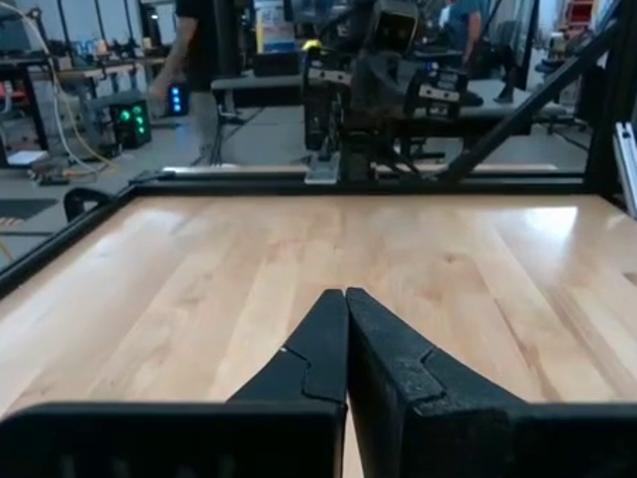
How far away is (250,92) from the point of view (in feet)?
3.542

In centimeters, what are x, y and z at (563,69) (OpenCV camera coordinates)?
(34.6, -23.9, 65.2)

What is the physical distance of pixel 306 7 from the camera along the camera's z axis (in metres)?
0.914

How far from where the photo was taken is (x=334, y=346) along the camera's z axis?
77 mm

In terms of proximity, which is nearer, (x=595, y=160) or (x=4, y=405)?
(x=4, y=405)

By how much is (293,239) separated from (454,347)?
10.58 inches

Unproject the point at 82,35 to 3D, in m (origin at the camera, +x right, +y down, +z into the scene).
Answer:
(-2.446, -2.101, 4.611)

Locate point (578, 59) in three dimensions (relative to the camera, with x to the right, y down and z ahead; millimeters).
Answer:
(361, -249, 640)

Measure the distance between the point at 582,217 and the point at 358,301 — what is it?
0.628m

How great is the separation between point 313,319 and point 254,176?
28.08 inches

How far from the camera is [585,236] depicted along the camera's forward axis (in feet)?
1.867

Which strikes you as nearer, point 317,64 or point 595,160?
point 317,64

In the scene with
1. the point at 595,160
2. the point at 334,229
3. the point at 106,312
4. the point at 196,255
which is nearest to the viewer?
the point at 106,312

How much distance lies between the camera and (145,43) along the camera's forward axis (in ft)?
16.174

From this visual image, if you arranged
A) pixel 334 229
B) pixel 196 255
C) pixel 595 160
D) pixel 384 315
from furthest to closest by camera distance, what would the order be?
pixel 595 160 > pixel 334 229 > pixel 196 255 > pixel 384 315

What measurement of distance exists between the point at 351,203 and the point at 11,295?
1.503 ft

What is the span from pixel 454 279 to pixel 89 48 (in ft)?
17.197

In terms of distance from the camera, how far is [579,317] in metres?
0.409

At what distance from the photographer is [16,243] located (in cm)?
275.1

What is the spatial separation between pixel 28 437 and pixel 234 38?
1175 millimetres

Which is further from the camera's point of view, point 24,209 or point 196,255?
point 24,209

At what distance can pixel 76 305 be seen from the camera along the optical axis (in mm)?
453

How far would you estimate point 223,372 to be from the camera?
35.3 cm
